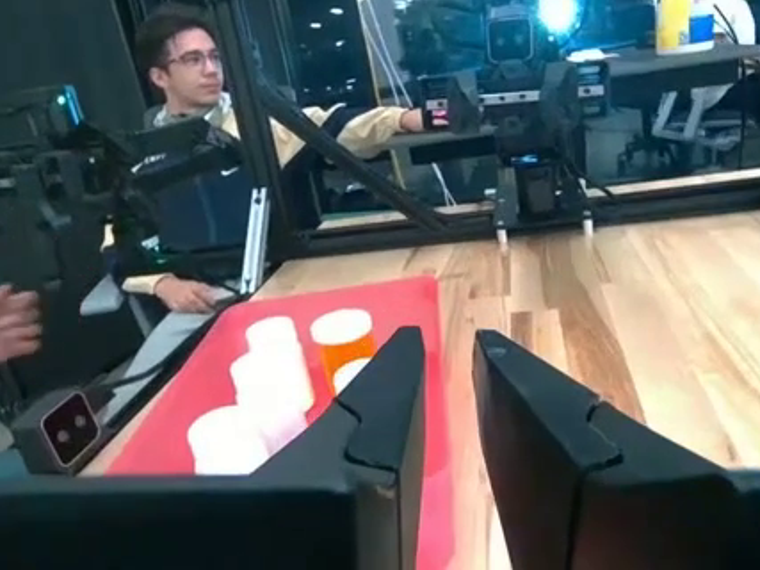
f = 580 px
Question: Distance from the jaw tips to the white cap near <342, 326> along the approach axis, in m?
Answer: Approx. 0.283 m.

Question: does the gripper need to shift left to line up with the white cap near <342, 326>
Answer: Yep

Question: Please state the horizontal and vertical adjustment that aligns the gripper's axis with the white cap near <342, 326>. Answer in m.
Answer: 0.055 m left; 0.147 m down.

